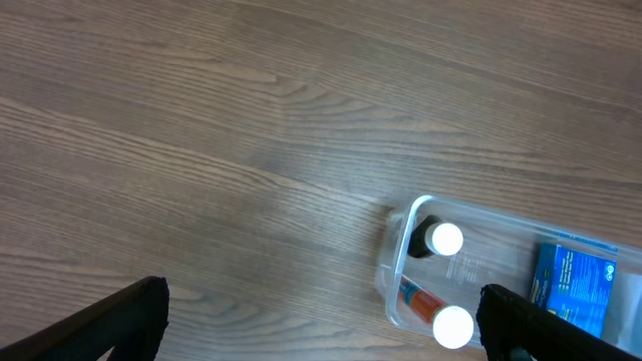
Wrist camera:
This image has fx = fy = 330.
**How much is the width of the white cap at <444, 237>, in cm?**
3.3 cm

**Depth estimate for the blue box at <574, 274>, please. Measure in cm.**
38.9 cm

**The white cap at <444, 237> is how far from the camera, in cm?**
30.2 cm

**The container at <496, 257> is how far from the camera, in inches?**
16.6 in

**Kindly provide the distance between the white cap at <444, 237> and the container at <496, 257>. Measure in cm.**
17.2 cm

